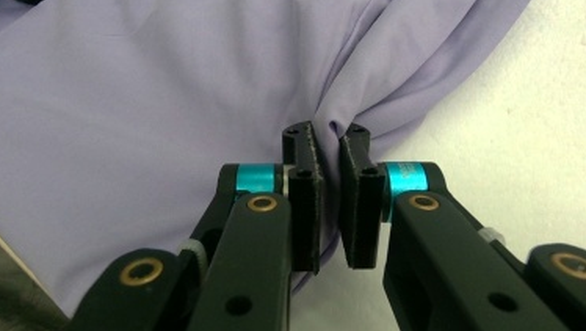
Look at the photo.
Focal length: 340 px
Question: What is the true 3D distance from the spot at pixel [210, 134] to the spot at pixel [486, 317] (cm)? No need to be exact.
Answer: 9 centimetres

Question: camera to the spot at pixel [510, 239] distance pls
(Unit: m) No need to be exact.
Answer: 0.10 metres

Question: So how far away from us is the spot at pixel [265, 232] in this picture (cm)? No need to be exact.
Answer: 6 centimetres

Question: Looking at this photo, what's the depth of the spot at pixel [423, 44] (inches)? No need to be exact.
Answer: 4 inches

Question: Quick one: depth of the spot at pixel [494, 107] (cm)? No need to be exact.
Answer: 12 centimetres

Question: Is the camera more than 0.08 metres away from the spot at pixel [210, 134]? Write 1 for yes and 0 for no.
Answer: 1

